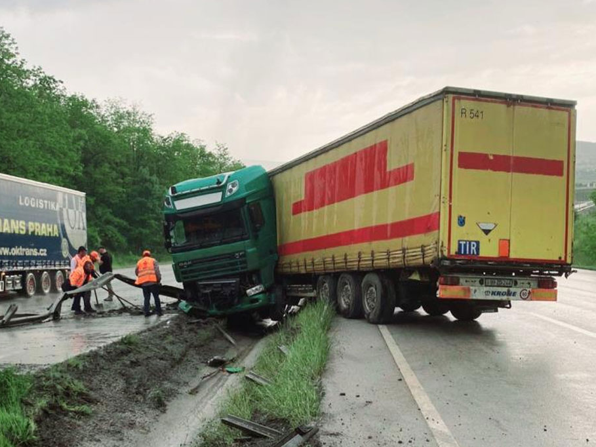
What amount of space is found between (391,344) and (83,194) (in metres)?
20.7

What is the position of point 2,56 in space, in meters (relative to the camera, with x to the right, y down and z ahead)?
(-16.85, -9.53, 37.01)

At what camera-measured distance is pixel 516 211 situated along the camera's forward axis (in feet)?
31.9

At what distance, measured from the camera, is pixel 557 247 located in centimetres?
1001

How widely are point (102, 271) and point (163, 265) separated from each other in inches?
1347

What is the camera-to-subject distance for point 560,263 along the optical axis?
10013 millimetres

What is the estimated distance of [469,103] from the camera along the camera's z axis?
30.9 ft

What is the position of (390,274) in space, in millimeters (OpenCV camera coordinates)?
(1599, 880, 11302)

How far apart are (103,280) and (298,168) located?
5122mm

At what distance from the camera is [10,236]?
67.5 feet

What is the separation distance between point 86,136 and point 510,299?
49416mm

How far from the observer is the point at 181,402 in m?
8.43

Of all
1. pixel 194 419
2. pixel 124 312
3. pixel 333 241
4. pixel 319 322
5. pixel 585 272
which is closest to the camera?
pixel 194 419

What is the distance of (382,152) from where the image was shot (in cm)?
1118

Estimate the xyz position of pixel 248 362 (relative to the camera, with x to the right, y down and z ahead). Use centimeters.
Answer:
(-84, 235, 1098)

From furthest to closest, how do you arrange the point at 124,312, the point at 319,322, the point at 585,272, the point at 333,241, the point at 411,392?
the point at 585,272, the point at 124,312, the point at 333,241, the point at 319,322, the point at 411,392

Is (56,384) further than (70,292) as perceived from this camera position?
No

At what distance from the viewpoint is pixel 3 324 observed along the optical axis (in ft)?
41.3

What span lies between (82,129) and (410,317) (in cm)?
5011

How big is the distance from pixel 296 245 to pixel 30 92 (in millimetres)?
32086

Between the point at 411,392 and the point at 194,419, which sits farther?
the point at 194,419

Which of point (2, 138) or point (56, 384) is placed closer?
point (56, 384)

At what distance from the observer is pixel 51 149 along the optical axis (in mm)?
42673
